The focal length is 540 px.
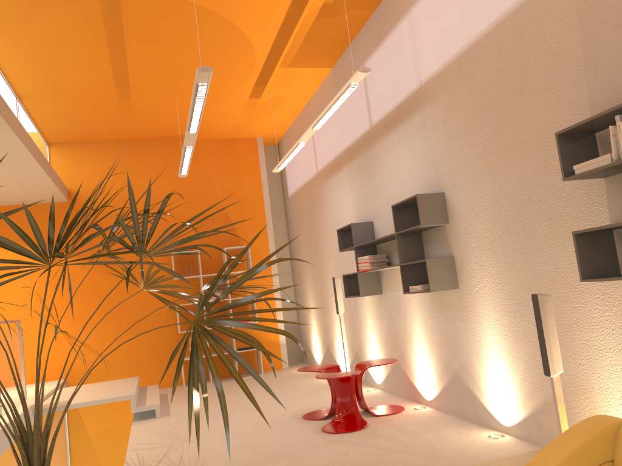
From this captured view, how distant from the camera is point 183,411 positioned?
20.2ft

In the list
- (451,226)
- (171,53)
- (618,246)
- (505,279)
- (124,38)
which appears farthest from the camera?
(171,53)

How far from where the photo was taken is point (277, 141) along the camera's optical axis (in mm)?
9440

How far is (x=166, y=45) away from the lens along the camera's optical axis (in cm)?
553

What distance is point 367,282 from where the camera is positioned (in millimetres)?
5710

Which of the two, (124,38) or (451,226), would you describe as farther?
(124,38)

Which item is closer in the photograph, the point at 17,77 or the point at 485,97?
the point at 485,97

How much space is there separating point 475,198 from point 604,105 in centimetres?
128

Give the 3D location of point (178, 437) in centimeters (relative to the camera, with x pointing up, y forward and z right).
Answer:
(-187, 492, -121)

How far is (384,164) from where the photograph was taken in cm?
542

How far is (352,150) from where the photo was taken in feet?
20.4

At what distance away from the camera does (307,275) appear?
8.43 metres

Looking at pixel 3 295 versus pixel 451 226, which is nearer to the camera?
pixel 451 226

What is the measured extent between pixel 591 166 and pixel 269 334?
669 centimetres

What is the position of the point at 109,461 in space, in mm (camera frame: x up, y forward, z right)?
(-3308, 7793, -2913)

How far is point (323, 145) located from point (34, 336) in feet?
16.2

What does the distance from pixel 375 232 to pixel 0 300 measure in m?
5.55

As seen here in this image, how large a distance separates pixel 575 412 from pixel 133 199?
109 inches

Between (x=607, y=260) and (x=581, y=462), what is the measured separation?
102 centimetres

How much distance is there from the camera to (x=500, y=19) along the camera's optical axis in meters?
3.55

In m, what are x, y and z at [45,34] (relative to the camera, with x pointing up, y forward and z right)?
(1.86, 5.04, -2.48)

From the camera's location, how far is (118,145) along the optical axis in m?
8.44

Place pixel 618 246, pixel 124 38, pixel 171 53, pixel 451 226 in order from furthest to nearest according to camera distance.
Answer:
pixel 171 53 > pixel 124 38 > pixel 451 226 > pixel 618 246
